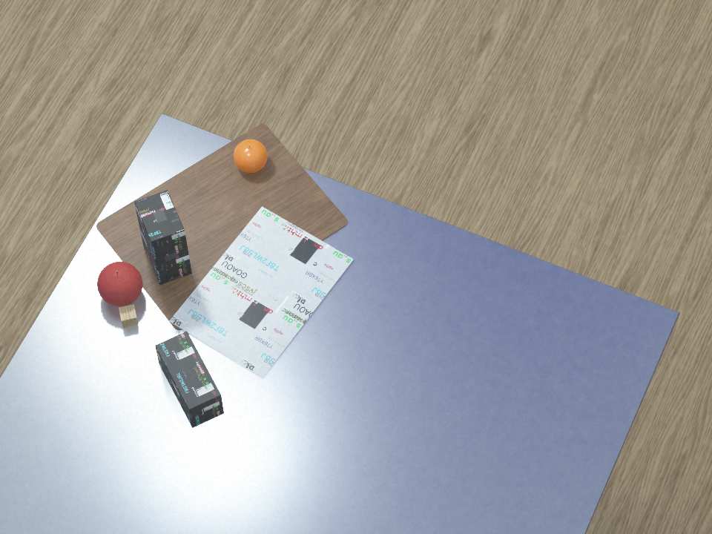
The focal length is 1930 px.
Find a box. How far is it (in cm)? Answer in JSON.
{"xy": [163, 236], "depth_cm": 345.4}
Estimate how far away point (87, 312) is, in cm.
356.3
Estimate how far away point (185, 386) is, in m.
3.401
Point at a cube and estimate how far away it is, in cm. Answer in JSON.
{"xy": [128, 316], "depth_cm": 352.6}
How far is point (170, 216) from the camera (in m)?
3.475
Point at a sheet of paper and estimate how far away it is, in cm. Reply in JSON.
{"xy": [261, 291], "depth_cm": 357.8}
